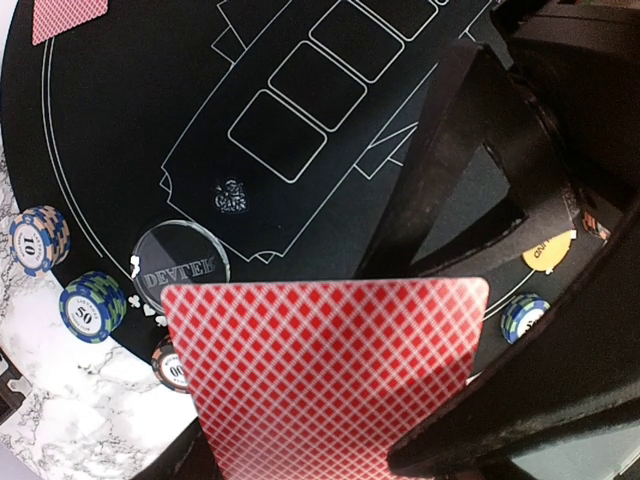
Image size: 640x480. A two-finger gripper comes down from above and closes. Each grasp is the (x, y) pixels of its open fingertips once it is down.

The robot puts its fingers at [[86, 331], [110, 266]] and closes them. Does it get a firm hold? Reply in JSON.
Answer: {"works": true}

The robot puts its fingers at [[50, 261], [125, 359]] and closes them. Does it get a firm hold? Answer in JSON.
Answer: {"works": false, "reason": "blocked"}

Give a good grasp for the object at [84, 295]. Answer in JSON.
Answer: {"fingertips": [[88, 260], [115, 338]]}

